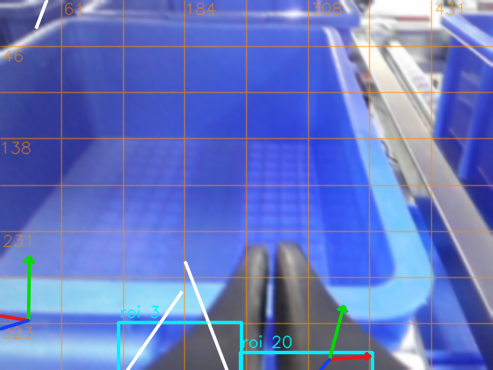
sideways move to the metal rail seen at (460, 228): 0.162 m to the right
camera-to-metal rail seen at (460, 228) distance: 0.377 m
